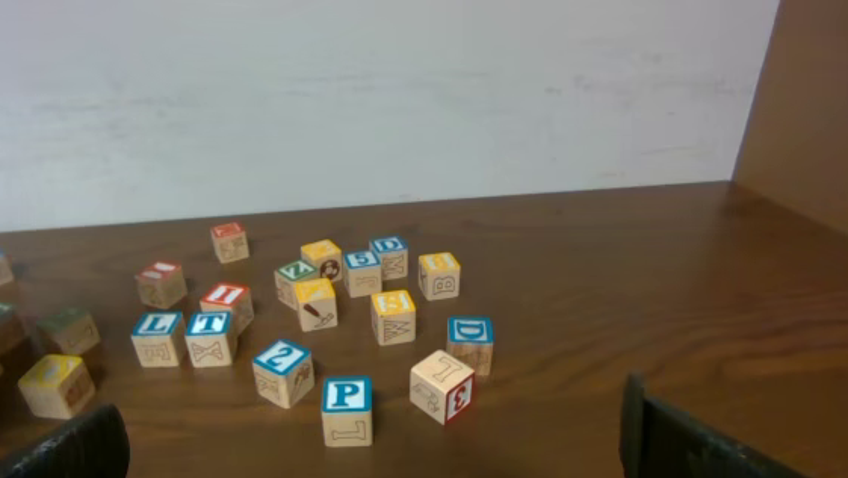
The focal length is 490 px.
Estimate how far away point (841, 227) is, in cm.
52.8
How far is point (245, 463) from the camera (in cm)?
29.5
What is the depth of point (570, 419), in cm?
31.5
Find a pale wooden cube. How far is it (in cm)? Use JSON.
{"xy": [346, 394], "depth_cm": 30.0}
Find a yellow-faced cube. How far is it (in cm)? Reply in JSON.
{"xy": [393, 304], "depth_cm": 38.2}
